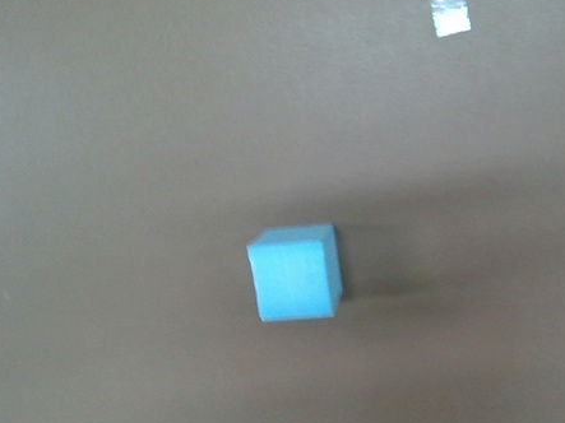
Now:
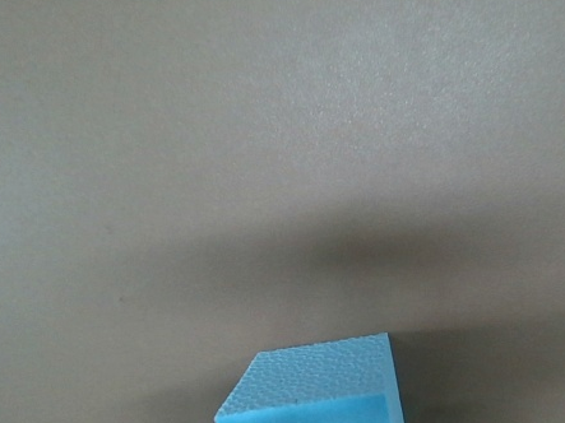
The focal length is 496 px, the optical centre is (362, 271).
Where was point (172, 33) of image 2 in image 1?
[232, 62]
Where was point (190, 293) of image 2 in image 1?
[233, 192]
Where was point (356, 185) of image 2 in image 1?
[318, 143]
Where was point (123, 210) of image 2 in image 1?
[202, 147]
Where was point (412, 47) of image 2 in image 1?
[348, 78]
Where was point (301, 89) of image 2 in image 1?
[293, 94]
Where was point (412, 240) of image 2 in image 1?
[344, 172]
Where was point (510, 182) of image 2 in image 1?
[393, 147]
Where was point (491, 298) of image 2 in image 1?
[382, 205]
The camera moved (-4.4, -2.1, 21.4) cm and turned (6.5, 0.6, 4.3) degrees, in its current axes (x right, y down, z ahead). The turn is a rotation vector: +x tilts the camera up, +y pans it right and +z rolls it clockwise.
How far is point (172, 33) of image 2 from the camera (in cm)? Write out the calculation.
In image 1: (232, 62)
Lens distortion: small
With the camera's turn undone = (232, 62) rotated by (-6.5, -0.6, -4.3) degrees = (219, 135)
Shift in y = 135 - 33 = 102 px
Pixels from centre = 135 - 271 = -136 px
Depth = (focal length * move down - pixels from centre * move ahead) / shift = (496 * (-2.1) - (-136) * 21.4) / 102 = (-1041.6 - (-2910.4)) / 102 = 1868.8 / 102 = 18.3 cm
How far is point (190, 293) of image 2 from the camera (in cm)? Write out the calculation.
In image 1: (233, 192)
Lens distortion: small
With the camera's turn undone = (233, 192) rotated by (-6.5, -0.6, -4.3) degrees = (225, 259)
Shift in x = 225 - 190 = 35 px
Pixels from centre = 225 - 362 = -137 px
Depth = (focal length * move right - pixels from centre * move ahead) / shift = (496 * (-4.4) - (-137) * 21.4) / 35 = (-2182.4 - (-2931.8)) / 35 = 749.4 / 35 = 21.4 cm
